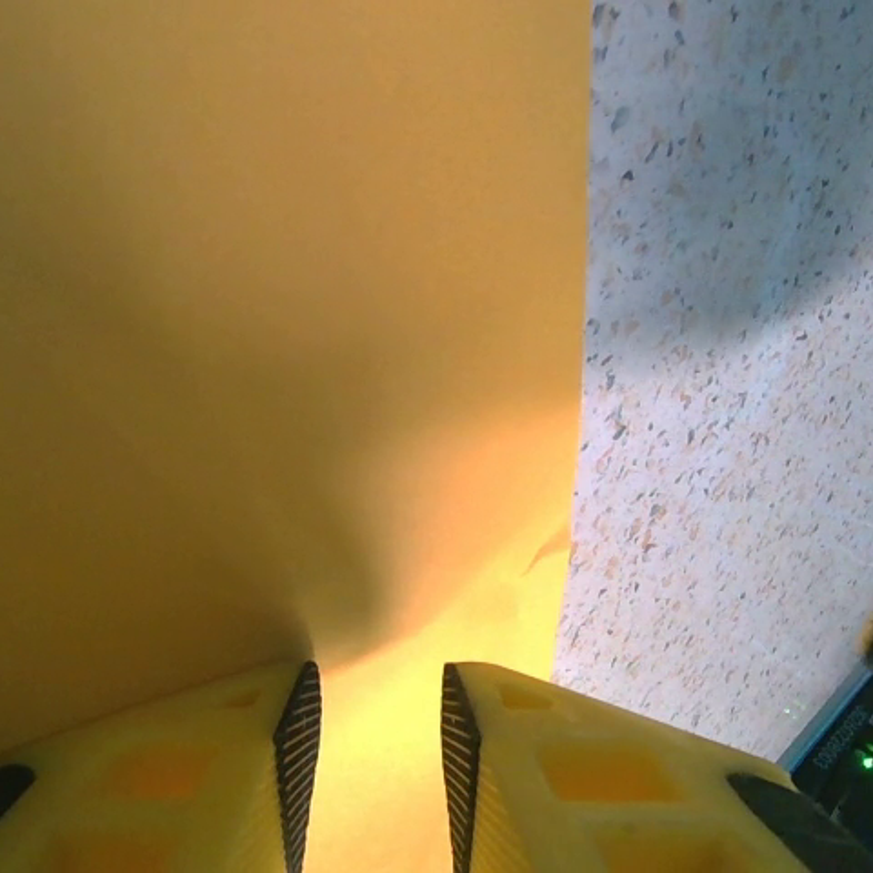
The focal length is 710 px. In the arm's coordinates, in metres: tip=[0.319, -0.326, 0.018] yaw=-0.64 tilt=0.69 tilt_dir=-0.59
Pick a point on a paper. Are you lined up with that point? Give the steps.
Paper: at (186, 328)
Where the gripper would land if lowered vertically: (350, 671)
Error right in the image ≈ -0.018 m
Error up in the image ≈ 0.053 m
Image right, in the arm's axes = (cos(yaw), sin(yaw)) = (cos(-0.64), sin(-0.64)) = (0.802, -0.597)
Image up, in the arm's axes = (-sin(yaw), cos(yaw)) = (0.597, 0.802)
Move = error right × image right + error up × image up = -0.018 × (0.802, -0.597) + 0.053 × (0.597, 0.802) = (0.017, 0.053) m
Goal = tip + move = (0.319, -0.326) + (0.017, 0.053) = (0.336, -0.273) m
Distance to move = √(0.017² + 0.053²) = 0.056 m
Lined up (within 0.02 m)? 0.056 ≥ 0.02, so no
